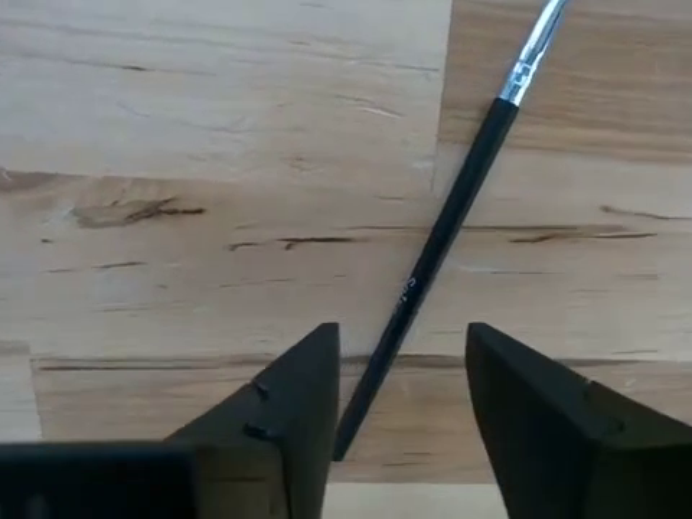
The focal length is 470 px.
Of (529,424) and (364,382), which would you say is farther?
(364,382)

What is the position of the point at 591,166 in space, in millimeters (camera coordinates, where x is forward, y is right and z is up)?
(115, 62, 23)

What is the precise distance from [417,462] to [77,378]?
99 mm

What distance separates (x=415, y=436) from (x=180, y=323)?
0.243ft

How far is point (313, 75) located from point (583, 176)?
7.1 centimetres

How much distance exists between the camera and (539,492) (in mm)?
71

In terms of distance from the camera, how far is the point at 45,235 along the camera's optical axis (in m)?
0.12

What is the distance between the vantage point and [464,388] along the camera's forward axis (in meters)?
0.13

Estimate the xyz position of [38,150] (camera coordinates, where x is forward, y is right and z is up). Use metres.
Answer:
(0.110, -0.071, 0.025)

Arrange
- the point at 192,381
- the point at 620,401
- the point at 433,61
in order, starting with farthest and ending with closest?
1. the point at 192,381
2. the point at 433,61
3. the point at 620,401

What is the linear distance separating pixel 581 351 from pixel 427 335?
0.149ft

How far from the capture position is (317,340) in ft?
0.30

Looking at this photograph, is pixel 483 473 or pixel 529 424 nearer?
pixel 529 424

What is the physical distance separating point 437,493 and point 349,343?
2.33 inches

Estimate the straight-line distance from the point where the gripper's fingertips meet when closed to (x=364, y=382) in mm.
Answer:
29

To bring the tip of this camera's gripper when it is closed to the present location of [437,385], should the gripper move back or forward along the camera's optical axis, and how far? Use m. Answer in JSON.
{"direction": "forward", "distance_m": 0.023}

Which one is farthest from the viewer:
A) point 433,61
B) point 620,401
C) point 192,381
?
point 192,381

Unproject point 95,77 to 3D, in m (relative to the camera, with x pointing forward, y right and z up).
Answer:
(0.106, -0.055, 0.041)

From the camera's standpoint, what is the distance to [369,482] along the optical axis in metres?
0.14

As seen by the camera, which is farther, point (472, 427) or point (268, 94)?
point (472, 427)

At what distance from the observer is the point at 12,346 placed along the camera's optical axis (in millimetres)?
124

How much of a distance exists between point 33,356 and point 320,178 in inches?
3.51

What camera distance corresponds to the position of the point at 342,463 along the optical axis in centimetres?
13.9

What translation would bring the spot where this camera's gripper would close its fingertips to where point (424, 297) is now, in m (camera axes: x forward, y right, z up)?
(0.015, 0.005, 0.009)

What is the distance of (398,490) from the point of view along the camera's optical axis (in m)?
0.14

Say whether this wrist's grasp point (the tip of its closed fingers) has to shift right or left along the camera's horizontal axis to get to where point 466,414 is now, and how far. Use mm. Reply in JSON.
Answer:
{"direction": "right", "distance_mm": 20}

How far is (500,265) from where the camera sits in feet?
0.40
